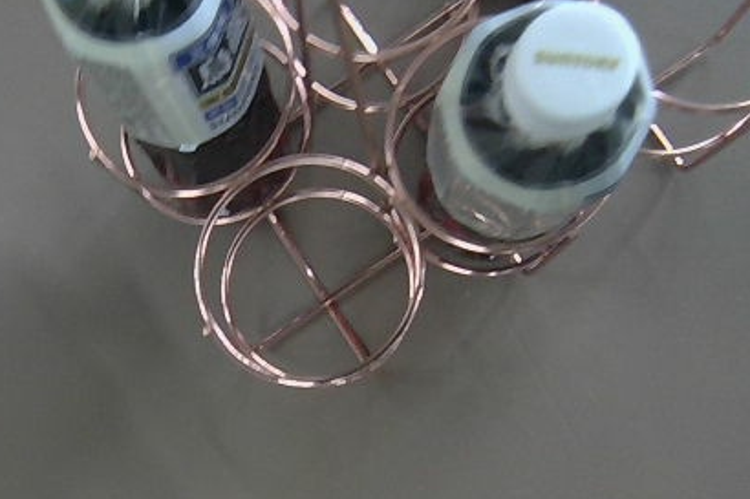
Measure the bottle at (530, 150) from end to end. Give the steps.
Real span ≈ 8.9 cm
Edge pixels: (501, 239), (580, 0)
Span in the image = √((580 - 501)² + (239 - 0)²) = 252 px
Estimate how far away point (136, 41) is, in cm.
28.1
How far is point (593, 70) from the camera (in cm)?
25.3
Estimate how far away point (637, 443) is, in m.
0.400
